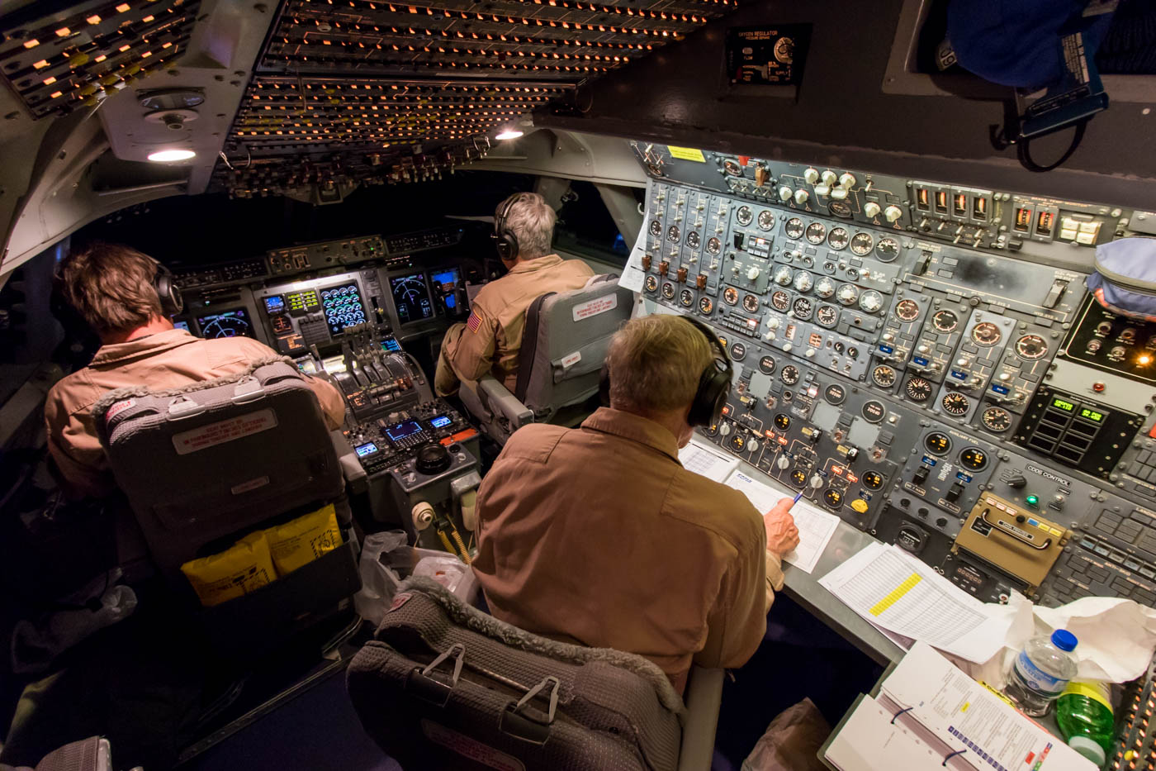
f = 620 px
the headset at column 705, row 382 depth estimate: 88.0 cm.
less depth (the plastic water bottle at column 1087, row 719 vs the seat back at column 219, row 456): The plastic water bottle.
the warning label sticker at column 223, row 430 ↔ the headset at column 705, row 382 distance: 80.7 cm.
